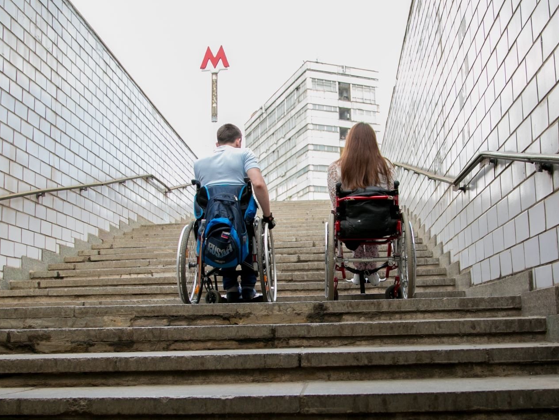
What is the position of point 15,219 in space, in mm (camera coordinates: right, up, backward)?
(-2531, -99, -5460)

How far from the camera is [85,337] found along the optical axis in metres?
2.79

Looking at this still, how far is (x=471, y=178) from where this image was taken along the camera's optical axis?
407 cm

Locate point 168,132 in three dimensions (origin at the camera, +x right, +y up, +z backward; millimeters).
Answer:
(-2159, 1505, -11093)

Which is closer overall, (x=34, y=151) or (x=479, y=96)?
(x=479, y=96)

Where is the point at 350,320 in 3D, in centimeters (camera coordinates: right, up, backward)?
(39, -60, -295)

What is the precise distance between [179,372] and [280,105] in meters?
44.7

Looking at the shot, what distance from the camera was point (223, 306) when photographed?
3.02m

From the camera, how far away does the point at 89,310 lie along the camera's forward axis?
10.6ft

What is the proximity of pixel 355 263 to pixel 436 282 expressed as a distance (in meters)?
0.86

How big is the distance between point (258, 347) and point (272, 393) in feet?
2.14

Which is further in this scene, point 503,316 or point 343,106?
point 343,106

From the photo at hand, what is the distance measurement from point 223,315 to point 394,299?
946mm

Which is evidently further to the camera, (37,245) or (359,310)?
(37,245)

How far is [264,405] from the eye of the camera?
1992 mm

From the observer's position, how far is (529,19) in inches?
115

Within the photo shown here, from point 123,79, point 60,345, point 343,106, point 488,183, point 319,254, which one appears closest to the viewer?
point 60,345

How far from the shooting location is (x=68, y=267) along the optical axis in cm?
589

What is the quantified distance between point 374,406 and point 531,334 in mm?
1062

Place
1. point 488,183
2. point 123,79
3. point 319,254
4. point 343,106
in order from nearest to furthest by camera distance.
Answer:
point 488,183 → point 319,254 → point 123,79 → point 343,106

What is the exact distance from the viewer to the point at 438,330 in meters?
2.62

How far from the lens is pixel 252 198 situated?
3.69m

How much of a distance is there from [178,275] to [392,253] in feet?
5.47
